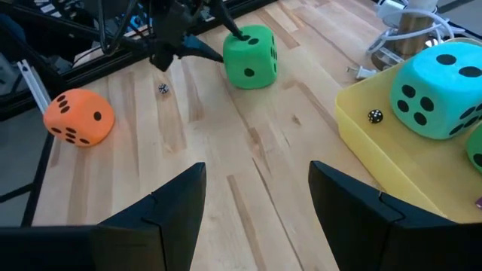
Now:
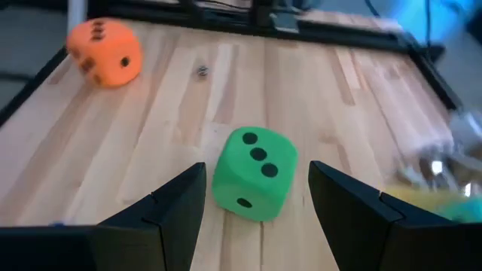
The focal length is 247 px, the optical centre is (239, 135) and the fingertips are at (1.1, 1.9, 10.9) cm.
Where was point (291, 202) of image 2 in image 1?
[279, 150]
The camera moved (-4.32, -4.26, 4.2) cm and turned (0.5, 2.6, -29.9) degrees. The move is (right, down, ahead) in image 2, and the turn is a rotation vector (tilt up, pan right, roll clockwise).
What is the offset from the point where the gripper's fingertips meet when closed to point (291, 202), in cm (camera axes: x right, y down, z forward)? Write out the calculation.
Same point in image 1: (279, 150)
Lens distortion: small
Corrected for the turn = (279, 150) rotated by (-0.5, -2.6, 29.9) degrees = (255, 167)
Parallax in x = 255 − 291 = -36 px
Pixels from centre = 255 − 239 = 16 px
Depth = (focal length × move right − pixels from centre × move ahead) ÷ parallax = (247 × (-4.32) − 16 × 4.2) ÷ (-36) = (-1067.04 − 67.2) ÷ (-36) = -1134.24 ÷ (-36) = 31.5 cm
Right of the camera = (x − centre x) × depth ÷ focal length = (291 − 239) × 31.5 ÷ 247 = 6.6 cm
Down from the camera = (y − centre y) × depth ÷ focal length = (202 − 135) × 31.5 ÷ 247 = 8.5 cm
From the fingertips = (right, down, depth) − fingertips = (6.6, 8.5, 31.5) − (1.1, 1.9, 10.9) = (5.5, 6.6, 20.6) cm
Between the fingers? no
